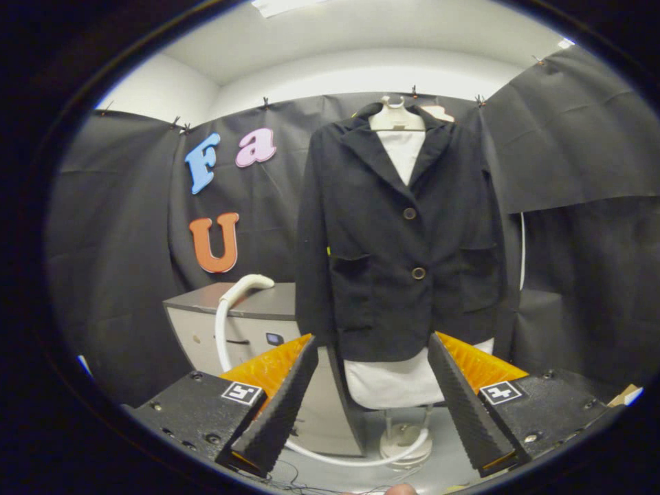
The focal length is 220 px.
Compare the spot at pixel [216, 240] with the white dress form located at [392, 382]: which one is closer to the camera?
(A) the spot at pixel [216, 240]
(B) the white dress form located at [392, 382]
B

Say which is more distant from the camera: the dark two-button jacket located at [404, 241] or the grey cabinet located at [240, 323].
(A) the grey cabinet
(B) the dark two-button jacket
A

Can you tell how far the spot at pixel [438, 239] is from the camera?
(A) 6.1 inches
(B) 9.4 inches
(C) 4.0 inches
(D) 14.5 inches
D

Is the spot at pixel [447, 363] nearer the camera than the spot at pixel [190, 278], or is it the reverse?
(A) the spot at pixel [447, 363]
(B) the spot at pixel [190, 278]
A

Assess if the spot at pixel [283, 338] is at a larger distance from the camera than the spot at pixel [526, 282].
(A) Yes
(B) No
B

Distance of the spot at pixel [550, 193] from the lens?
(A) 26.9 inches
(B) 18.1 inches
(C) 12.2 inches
B

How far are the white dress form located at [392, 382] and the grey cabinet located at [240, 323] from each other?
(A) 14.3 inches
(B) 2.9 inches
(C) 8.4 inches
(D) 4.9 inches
A

